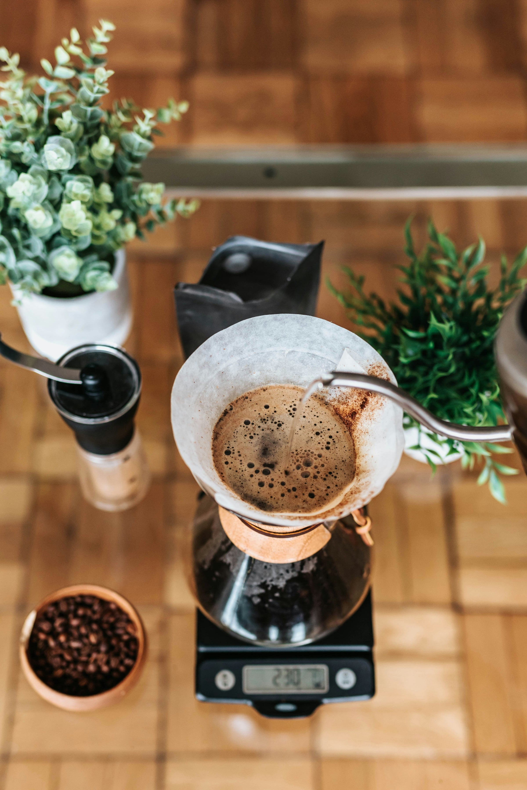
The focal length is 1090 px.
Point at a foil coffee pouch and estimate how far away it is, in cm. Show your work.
Pixel: (246, 287)
Edges: (177, 317), (321, 255)
Size in pixels = √((321 - 177)² + (317 - 255)²) = 157 px
Actual size ≈ 12.9 cm
Distance = focal length · actual size / size in pixels = 1090 · 12.9 / 157 = 89.6 cm
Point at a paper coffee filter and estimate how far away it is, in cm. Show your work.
Pixel: (285, 366)
Edges: (176, 377), (402, 432)
Size in pixels = √((402 - 176)² + (432 - 377)²) = 233 px
Actual size ≈ 15.1 cm
Distance = focal length · actual size / size in pixels = 1090 · 15.1 / 233 = 70.6 cm
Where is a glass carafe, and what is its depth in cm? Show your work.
Pixel: (275, 584)
Edges: (188, 572), (365, 594)
Size in pixels = √((365 - 188)² + (594 - 572)²) = 178 px
Actual size ≈ 13.5 cm
Distance = focal length · actual size / size in pixels = 1090 · 13.5 / 178 = 82.7 cm
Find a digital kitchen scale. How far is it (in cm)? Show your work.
Pixel: (287, 669)
Edges: (196, 675), (373, 663)
Size in pixels = √((373 - 196)² + (675 - 663)²) = 177 px
Actual size ≈ 14.1 cm
Distance = focal length · actual size / size in pixels = 1090 · 14.1 / 177 = 86.8 cm
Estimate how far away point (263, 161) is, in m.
1.133
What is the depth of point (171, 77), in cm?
118.9
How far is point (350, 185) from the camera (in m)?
1.108
